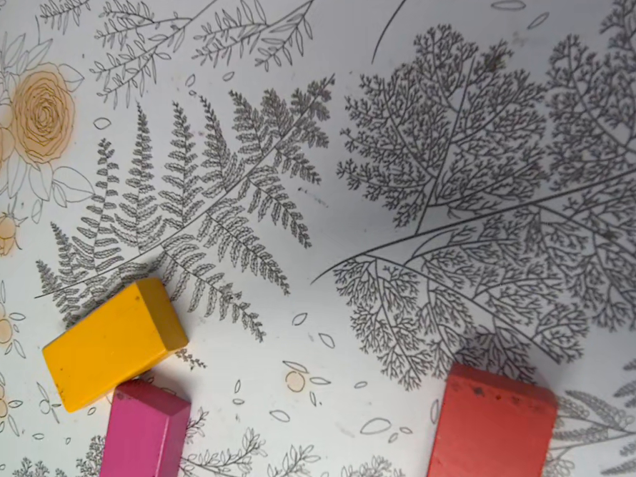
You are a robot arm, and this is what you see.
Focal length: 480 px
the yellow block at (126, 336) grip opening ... 1.2in
